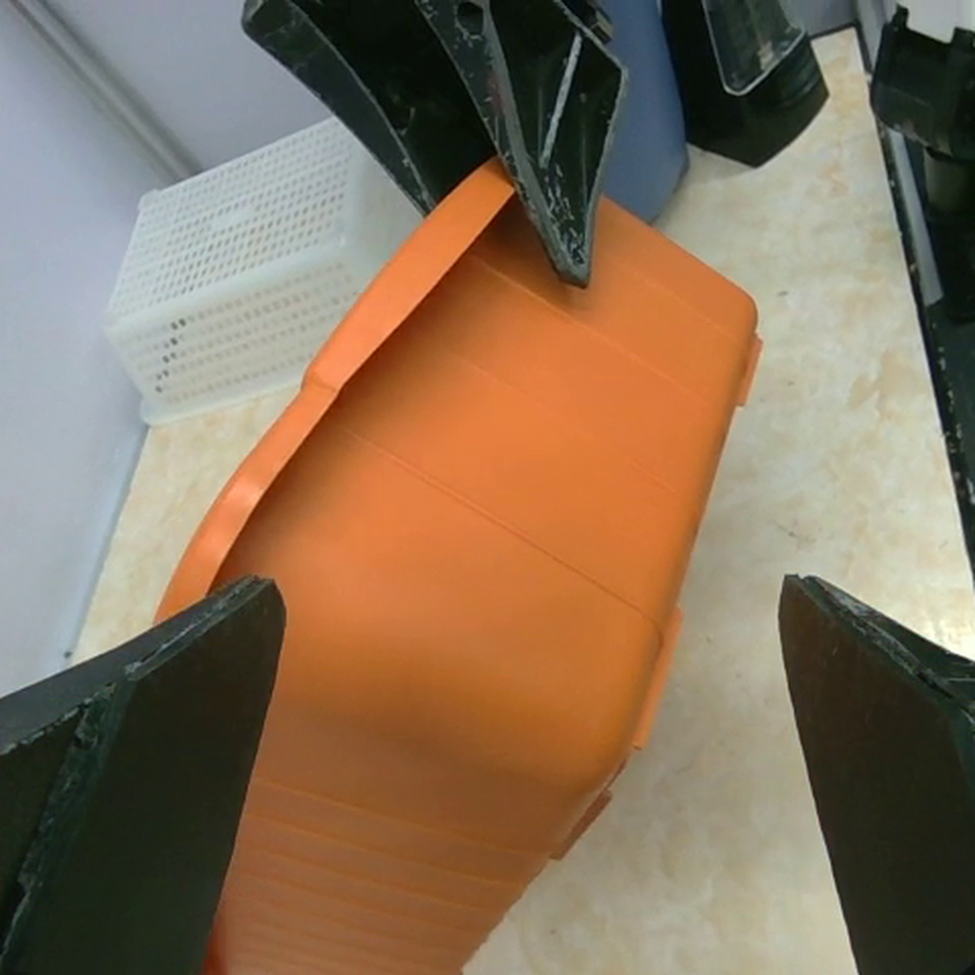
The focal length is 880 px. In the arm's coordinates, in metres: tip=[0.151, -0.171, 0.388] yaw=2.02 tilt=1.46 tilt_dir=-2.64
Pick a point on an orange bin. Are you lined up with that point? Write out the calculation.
Orange bin: at (460, 502)
Going straight down, the gripper lands at: (853, 898)
Gap right in the image ~ -0.034 m
Gap up in the image ~ 0.047 m
Image right, in the arm's axes = (cos(yaw), sin(yaw)) = (cos(2.02), sin(2.02)) = (-0.434, 0.901)
Image up, in the arm's axes = (-sin(yaw), cos(yaw)) = (-0.901, -0.434)
Move = gap right * image right + gap up * image up = -0.034 * (-0.434, 0.901) + 0.047 * (-0.901, -0.434) = (-0.028, -0.051) m
Target = tip + move = (0.151, -0.171) + (-0.028, -0.051) = (0.123, -0.222) m
Length of the move = sqrt((-0.028)**2 + (-0.051)**2) = 0.058 m
Lined up (within 0.02 m)? 0.058 >= 0.02, so no
